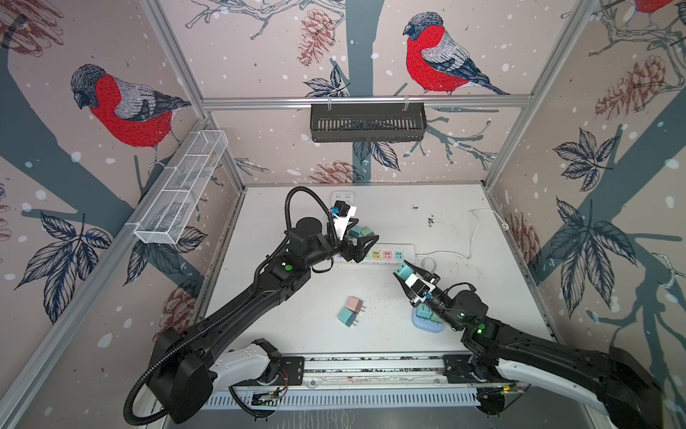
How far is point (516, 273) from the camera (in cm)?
94.8
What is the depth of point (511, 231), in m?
1.11
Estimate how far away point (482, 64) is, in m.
0.88
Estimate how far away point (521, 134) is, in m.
1.03
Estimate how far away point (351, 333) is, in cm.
82.1
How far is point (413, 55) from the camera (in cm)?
86.1
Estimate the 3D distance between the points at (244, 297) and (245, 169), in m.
0.85
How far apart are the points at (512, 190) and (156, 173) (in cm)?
131.0
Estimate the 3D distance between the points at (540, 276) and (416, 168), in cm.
63.9
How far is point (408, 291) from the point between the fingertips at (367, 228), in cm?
19.5
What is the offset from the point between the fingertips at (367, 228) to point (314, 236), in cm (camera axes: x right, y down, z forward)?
-12.2, 0.1, -16.4
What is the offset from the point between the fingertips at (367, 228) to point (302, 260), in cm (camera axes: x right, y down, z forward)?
-15.4, 5.8, -14.3
